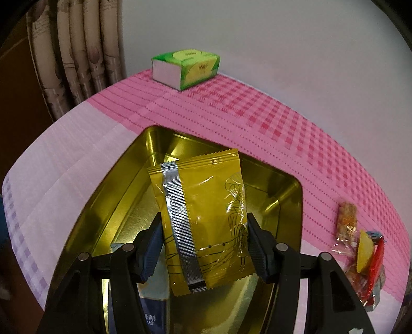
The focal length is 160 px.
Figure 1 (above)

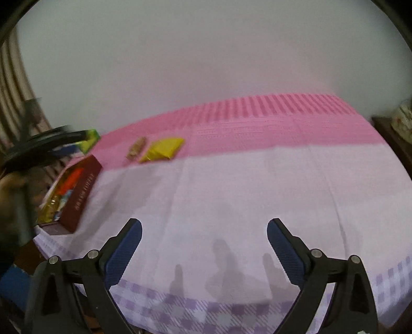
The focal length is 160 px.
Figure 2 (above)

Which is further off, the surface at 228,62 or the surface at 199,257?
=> That's the surface at 228,62.
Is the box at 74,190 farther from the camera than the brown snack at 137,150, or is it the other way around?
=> The brown snack, it's more distant.
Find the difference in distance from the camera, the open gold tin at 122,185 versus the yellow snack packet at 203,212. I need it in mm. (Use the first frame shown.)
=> About 40mm.
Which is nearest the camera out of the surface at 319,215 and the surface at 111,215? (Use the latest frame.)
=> The surface at 319,215.
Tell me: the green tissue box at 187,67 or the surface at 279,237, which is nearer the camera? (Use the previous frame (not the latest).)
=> Closer: the surface at 279,237
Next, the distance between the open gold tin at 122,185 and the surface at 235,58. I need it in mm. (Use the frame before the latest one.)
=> Approximately 392mm.
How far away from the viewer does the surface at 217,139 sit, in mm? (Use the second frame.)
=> The surface at 217,139 sits about 340mm away.
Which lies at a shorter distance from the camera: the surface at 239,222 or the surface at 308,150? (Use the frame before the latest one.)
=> The surface at 239,222 is nearer.
